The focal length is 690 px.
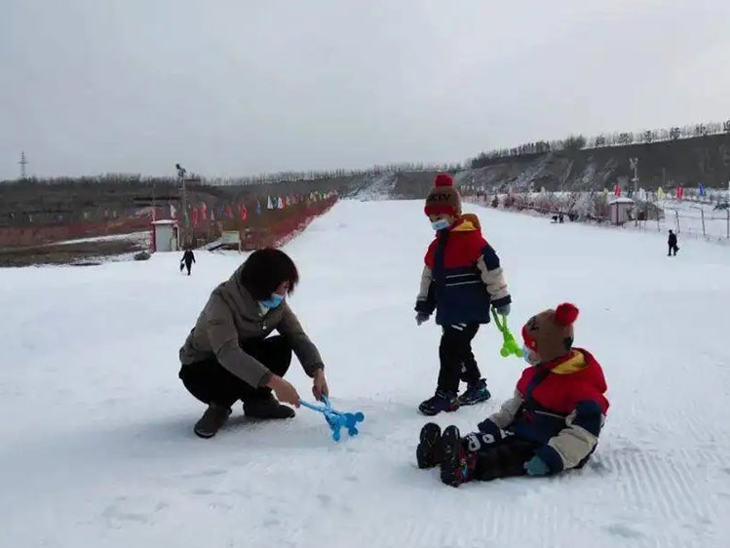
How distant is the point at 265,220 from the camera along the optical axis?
43.5 metres

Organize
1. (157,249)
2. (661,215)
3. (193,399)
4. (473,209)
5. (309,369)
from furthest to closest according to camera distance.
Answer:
(473,209) → (661,215) → (157,249) → (193,399) → (309,369)

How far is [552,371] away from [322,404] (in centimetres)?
139

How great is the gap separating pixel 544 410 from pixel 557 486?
46 centimetres

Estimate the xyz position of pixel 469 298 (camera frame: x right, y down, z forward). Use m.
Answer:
(0.68, 0.16, 4.50)

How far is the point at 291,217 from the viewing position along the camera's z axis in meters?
44.9

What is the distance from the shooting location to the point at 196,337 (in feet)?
13.2

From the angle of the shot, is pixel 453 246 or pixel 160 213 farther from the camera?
pixel 160 213

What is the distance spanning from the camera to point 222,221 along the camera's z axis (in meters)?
42.9

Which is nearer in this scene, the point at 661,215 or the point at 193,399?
the point at 193,399

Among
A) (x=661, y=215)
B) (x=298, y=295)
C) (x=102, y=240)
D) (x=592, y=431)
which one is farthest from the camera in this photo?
(x=661, y=215)

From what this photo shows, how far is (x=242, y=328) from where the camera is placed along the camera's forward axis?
3.91m

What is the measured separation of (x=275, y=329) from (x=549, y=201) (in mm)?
59661

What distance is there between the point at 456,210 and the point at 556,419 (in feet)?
5.51

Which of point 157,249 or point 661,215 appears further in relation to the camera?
point 661,215

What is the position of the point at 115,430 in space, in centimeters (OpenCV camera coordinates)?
(-153, 96, 422)

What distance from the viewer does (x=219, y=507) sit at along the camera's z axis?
290 centimetres

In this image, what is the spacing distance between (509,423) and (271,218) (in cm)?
4284

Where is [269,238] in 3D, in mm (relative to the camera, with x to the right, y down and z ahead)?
(-4542, -1692, 32654)

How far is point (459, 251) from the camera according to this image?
4.52 metres

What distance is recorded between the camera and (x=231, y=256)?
82.1 ft

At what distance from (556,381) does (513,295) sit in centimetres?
1007

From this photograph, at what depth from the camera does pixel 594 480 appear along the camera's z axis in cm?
324
